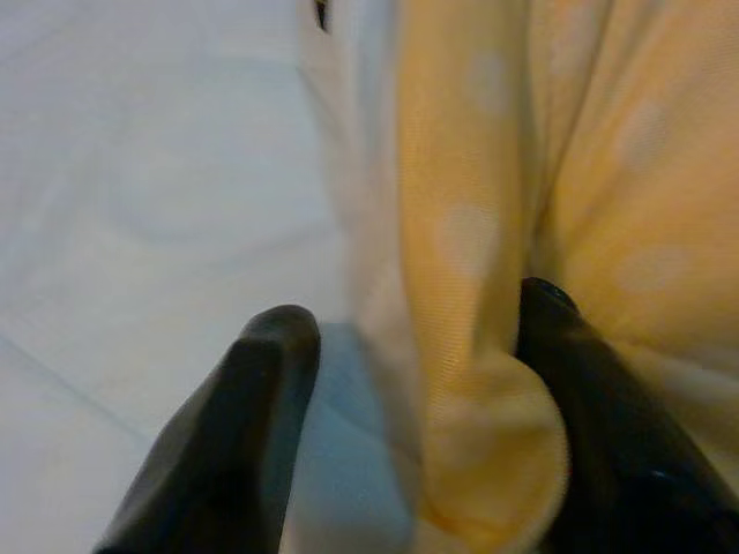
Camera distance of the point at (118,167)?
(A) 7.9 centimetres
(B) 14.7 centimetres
(B)
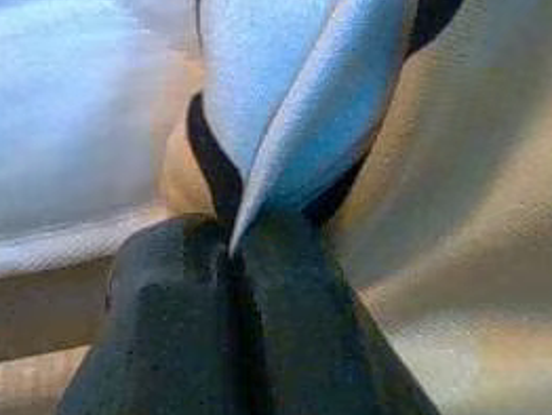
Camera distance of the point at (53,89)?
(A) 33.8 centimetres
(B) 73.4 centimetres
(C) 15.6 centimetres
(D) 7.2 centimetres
(C)
